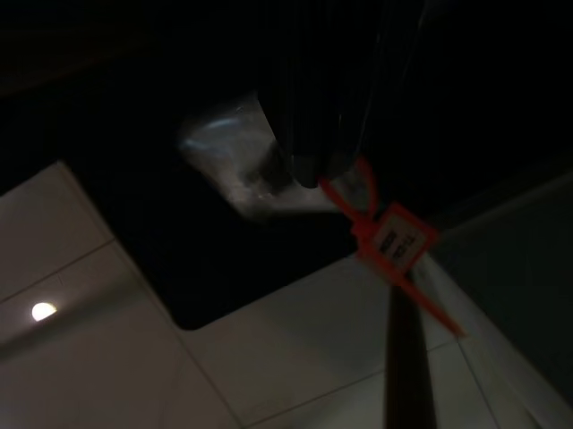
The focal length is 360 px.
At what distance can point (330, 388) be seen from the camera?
2.822 feet

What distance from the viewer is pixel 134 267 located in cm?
77.5

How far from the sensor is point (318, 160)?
8.1 centimetres

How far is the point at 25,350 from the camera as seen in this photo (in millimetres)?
850

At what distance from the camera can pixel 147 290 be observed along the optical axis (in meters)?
0.792

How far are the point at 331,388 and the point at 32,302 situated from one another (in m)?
0.733

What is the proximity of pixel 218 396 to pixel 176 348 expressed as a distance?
16.8cm

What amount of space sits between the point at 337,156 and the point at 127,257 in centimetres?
78.1

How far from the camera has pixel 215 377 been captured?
2.820 feet

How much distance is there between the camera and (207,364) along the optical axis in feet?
2.784

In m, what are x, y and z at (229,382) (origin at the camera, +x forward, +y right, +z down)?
(0.864, -0.140, 0.395)

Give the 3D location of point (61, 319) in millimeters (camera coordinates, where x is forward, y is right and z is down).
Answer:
(823, -529, 232)

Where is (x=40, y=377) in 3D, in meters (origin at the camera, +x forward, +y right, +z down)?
(0.870, -0.610, 0.390)

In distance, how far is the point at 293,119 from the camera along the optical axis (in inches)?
2.87

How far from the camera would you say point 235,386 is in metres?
0.867

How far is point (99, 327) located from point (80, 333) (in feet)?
0.176
